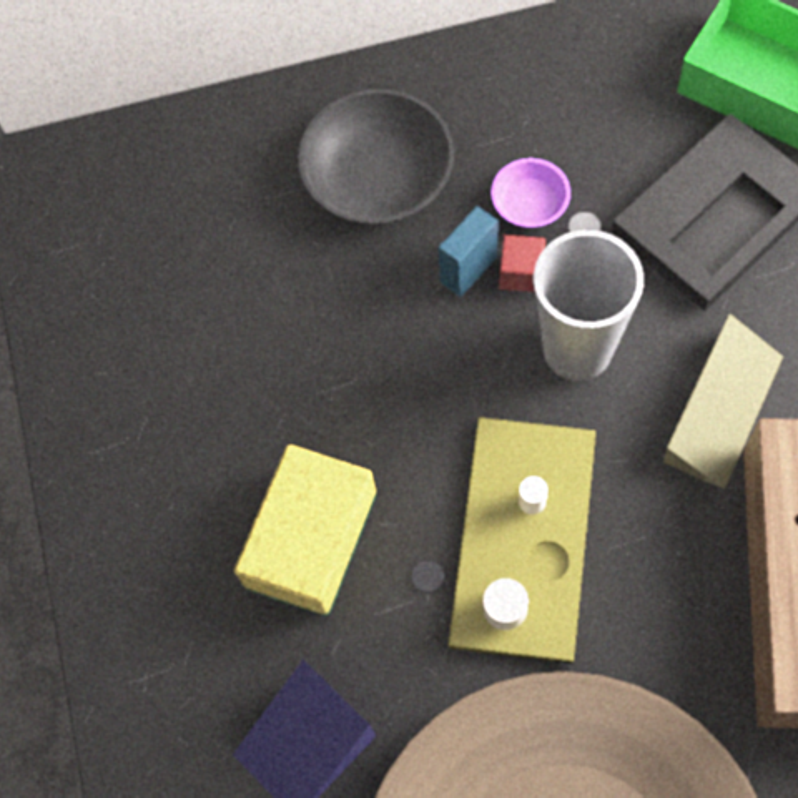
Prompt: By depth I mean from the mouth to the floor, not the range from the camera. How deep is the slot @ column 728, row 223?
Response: 11 mm

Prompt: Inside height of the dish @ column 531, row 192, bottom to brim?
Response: 13 mm

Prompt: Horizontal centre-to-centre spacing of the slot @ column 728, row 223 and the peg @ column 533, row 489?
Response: 239 mm

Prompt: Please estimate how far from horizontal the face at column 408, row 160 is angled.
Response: 2°

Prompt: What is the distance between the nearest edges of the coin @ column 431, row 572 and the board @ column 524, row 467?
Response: 9 mm

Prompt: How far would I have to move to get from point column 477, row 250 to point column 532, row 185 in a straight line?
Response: 89 mm

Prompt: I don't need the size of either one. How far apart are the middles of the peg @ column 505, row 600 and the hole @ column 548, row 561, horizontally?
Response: 41 mm

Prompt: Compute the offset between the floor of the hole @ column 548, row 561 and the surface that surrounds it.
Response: 4 mm

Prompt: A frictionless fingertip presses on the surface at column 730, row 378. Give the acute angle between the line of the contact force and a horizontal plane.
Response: 58°

